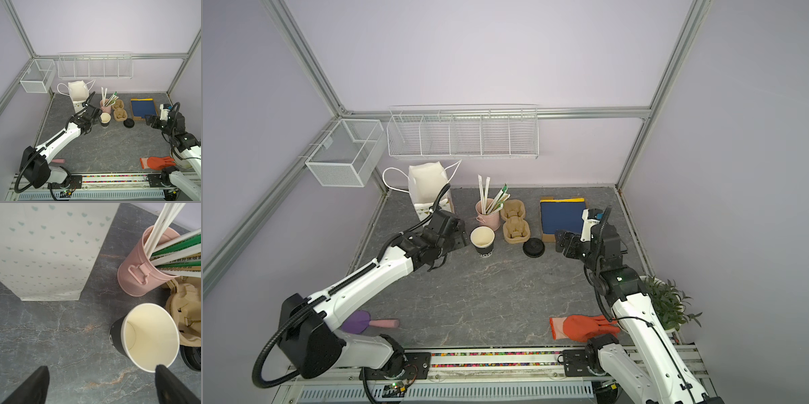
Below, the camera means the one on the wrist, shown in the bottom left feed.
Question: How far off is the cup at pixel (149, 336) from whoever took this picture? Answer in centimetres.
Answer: about 24.4 cm

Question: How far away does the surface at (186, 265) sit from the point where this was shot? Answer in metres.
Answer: about 0.208 m

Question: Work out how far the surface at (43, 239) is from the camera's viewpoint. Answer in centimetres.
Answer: about 10.1 cm

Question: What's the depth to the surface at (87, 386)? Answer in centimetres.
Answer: about 25.1 cm

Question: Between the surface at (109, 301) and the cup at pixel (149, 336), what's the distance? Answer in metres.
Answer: about 0.108 m

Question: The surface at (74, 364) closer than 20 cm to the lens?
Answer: no

